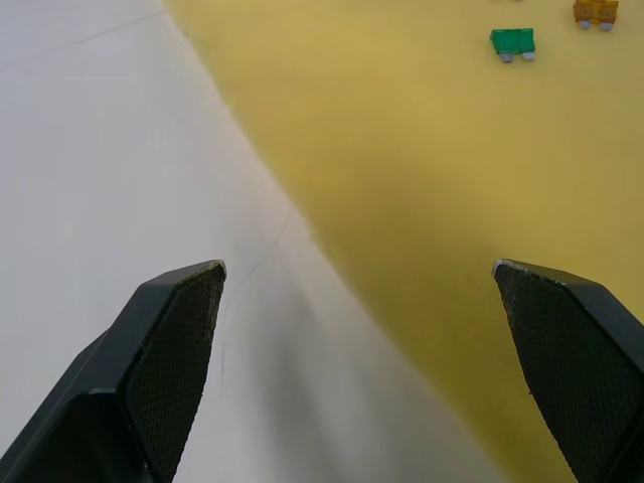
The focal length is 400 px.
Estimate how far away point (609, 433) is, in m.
0.060
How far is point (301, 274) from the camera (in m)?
0.145
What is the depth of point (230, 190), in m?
0.172
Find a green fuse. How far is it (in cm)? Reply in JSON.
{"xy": [508, 40], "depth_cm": 18.3}
